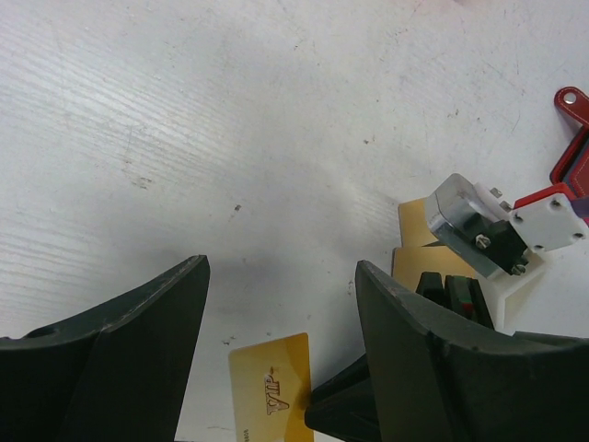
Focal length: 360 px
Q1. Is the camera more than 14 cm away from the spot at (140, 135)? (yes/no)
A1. Yes

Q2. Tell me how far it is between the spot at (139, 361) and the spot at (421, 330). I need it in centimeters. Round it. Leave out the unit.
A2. 7

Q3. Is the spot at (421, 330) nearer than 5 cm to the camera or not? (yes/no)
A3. No

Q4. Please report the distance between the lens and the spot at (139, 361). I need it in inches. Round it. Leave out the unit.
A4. 3

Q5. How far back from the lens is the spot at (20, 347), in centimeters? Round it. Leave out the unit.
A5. 5

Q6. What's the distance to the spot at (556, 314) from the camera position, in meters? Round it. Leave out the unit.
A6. 0.35

